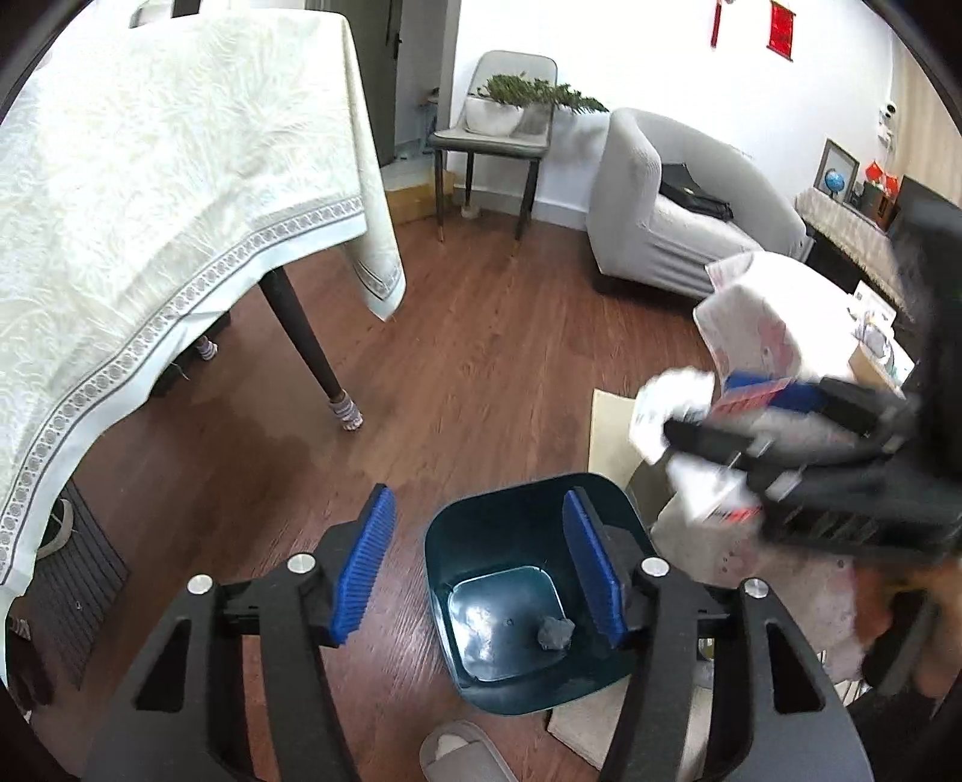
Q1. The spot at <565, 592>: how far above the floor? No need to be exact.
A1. 2 centimetres

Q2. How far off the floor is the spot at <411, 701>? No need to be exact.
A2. 0 centimetres

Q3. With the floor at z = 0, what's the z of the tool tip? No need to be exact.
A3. 50 centimetres

